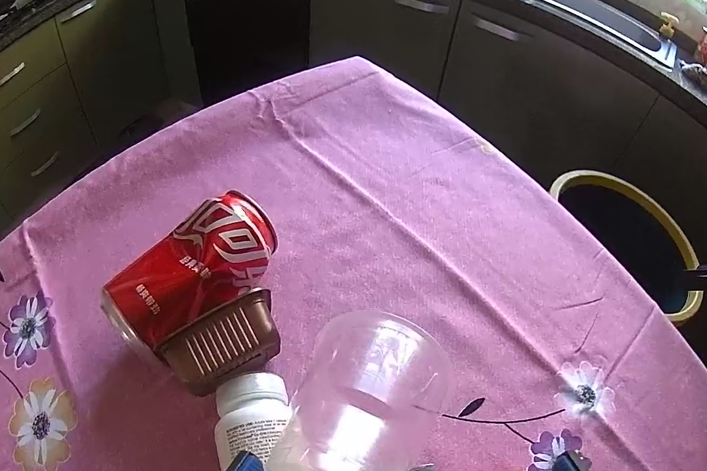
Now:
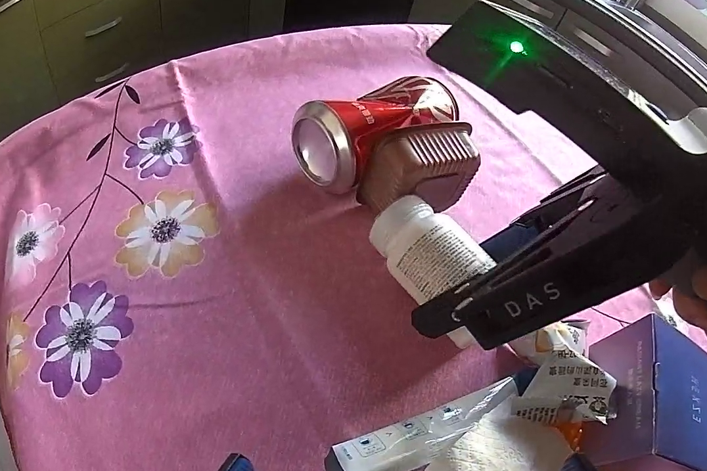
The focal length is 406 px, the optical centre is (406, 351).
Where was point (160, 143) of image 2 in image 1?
[26, 324]
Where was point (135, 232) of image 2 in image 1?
[22, 429]
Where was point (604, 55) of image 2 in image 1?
[511, 40]
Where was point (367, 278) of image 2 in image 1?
[197, 453]
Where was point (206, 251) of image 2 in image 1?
[71, 445]
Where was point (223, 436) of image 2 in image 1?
out of view
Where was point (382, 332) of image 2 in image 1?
out of view
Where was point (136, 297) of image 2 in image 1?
out of view
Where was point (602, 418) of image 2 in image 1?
out of view
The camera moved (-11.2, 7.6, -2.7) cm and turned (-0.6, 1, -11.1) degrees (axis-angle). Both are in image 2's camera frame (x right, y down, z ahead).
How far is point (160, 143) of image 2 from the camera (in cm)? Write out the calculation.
In image 1: (26, 324)
Lens distortion: too large to triangulate
Estimated depth ≈ 23.7 cm
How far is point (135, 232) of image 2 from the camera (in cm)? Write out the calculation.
In image 1: (22, 429)
Lens distortion: too large to triangulate
Estimated depth ≈ 20.9 cm
